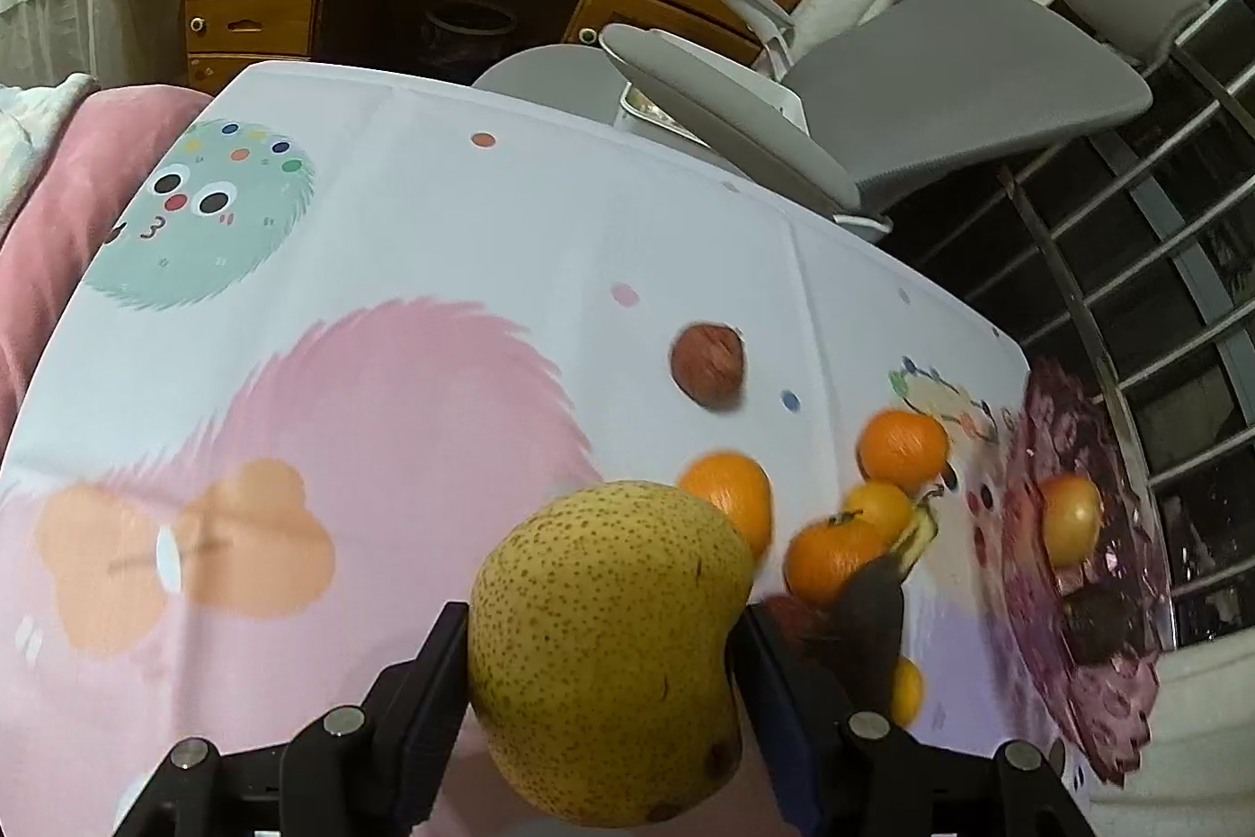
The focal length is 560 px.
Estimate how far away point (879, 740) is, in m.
0.07
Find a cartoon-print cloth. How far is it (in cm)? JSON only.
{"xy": [386, 246], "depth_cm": 19.4}
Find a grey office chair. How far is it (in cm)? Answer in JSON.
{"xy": [943, 83], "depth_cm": 38.4}
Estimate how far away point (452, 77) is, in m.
1.07
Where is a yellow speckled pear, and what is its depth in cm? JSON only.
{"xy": [607, 653], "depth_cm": 8.6}
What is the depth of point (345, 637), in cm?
14.4
